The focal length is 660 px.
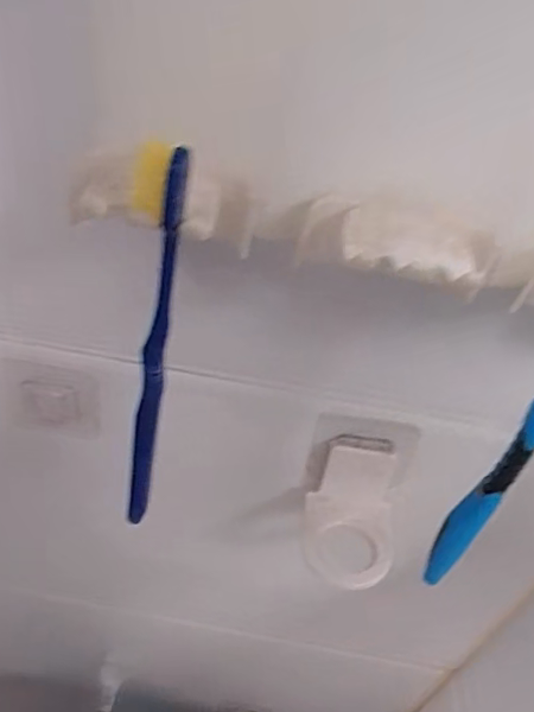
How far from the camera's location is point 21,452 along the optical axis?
0.443 meters

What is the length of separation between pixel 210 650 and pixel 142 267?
0.434 meters

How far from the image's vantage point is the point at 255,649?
59.7cm

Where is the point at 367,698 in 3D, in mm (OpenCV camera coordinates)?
(102, 347, 635)

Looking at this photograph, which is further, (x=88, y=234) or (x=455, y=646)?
(x=455, y=646)

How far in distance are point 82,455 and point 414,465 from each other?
21.5 centimetres

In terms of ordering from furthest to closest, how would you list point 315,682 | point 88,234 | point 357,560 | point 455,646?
point 315,682 > point 455,646 > point 357,560 > point 88,234

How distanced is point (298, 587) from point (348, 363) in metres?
0.238

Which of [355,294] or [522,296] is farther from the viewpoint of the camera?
[355,294]

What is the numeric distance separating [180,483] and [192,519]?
0.038 meters

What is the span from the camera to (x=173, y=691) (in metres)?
0.689

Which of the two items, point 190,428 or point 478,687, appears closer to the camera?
point 190,428

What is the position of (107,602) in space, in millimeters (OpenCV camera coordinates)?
(-146, 227, 568)

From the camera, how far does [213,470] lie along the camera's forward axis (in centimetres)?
44.1

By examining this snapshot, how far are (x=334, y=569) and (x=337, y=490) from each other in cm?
5.2

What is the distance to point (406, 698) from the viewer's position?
0.624 meters

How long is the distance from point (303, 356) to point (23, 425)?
0.637 ft

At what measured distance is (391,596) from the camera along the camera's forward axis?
1.688 feet

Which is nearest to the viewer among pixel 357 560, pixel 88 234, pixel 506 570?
pixel 88 234

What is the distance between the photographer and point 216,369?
1.247 ft

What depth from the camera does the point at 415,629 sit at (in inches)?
21.43

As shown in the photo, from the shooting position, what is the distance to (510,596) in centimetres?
49.6

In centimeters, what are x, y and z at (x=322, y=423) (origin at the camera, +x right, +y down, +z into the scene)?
(3.2, 4.3, 40.0)
